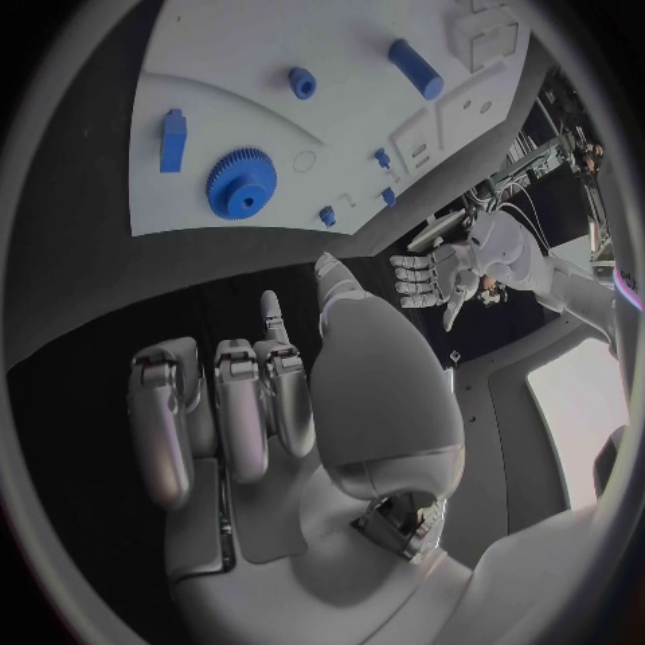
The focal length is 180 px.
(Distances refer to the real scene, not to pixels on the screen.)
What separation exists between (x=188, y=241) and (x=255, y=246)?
0.103m

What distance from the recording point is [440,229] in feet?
4.481

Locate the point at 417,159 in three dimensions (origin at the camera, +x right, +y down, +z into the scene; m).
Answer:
(0.144, -0.188, 0.196)

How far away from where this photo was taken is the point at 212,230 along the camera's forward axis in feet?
0.550

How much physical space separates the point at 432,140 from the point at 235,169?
0.816 feet

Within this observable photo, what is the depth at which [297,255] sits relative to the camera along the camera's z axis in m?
0.355

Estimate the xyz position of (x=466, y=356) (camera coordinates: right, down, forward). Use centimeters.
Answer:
(264.1, 49.0, 252.6)

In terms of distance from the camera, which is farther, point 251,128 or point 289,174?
point 289,174

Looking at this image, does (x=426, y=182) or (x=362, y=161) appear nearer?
(x=362, y=161)

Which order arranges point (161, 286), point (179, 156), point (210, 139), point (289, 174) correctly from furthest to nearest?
point (161, 286) → point (289, 174) → point (210, 139) → point (179, 156)

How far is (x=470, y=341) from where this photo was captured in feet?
7.973

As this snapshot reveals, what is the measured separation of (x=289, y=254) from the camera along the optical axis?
33.0cm

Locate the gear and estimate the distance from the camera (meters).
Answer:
(242, 184), 0.114 meters

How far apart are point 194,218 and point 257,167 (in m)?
0.070

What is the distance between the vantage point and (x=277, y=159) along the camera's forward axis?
0.422 feet

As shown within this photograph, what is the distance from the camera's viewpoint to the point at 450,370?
2738mm

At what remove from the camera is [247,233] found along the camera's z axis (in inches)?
8.24

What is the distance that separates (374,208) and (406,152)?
0.141 m
